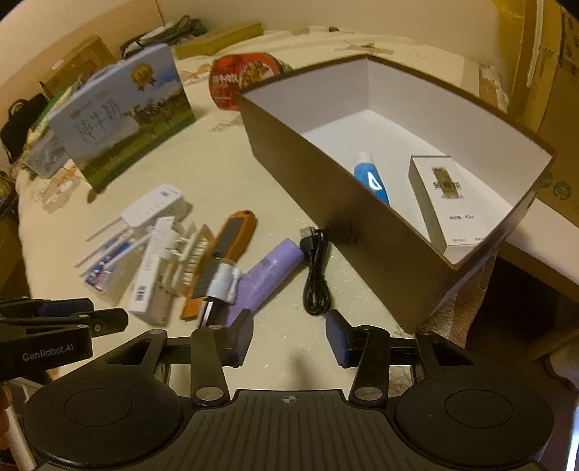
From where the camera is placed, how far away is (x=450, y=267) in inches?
5.14

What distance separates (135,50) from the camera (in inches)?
40.47

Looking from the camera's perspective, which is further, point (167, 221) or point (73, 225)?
point (73, 225)

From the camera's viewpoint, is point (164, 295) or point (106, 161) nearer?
point (164, 295)

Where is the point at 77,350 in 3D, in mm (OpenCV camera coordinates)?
(-121, 57, 113)

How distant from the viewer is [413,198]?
317 millimetres

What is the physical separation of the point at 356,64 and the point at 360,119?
10.3 cm

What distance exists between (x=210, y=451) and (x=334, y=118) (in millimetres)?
491

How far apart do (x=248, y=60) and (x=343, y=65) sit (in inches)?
8.03

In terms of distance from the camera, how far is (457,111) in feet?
0.92

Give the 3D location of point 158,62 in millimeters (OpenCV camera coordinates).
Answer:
(-255, -372, 396)

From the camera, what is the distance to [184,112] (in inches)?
19.92

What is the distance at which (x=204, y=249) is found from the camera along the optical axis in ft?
0.98

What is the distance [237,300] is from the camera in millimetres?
265

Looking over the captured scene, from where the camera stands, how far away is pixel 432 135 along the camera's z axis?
0.35 meters

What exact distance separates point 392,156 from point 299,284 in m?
0.24

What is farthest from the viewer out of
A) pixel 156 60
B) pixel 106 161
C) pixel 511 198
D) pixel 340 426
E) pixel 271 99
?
pixel 106 161

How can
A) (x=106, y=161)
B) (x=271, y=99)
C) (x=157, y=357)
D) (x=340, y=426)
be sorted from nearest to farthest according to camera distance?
(x=340, y=426), (x=157, y=357), (x=271, y=99), (x=106, y=161)

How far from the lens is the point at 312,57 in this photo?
70.0 cm

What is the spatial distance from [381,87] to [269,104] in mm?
203

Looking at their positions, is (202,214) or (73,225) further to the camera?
(73,225)

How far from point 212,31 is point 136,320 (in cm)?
150.2

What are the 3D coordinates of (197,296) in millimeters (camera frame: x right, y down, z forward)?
(-94, 47, 271)
